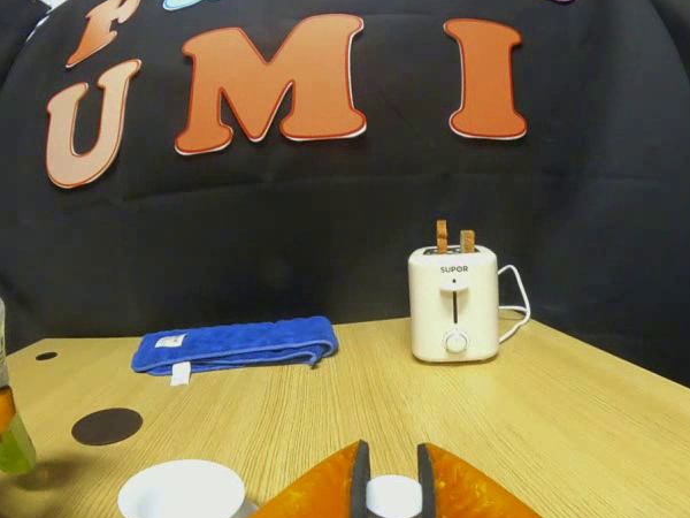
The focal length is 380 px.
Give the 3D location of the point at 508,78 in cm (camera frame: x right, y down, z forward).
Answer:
(34.3, -46.0, 66.9)

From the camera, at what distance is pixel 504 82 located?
0.672m

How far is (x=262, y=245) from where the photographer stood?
2.466ft

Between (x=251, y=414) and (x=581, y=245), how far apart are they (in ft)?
2.543

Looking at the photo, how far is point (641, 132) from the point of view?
0.564 meters

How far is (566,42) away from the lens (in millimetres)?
635

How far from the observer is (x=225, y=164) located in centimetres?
72.4

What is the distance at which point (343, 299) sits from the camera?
771mm

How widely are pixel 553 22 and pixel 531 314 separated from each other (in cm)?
84.2

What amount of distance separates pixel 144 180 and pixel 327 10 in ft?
1.924

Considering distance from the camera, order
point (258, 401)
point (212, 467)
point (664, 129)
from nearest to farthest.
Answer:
point (212, 467)
point (258, 401)
point (664, 129)

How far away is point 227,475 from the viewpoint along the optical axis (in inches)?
7.38

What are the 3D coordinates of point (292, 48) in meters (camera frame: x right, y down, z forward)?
(-0.127, -0.516, 0.678)

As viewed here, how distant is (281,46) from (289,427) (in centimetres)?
80.1

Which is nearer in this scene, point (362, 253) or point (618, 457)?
point (618, 457)

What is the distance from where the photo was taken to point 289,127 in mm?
710

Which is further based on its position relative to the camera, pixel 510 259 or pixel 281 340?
pixel 510 259
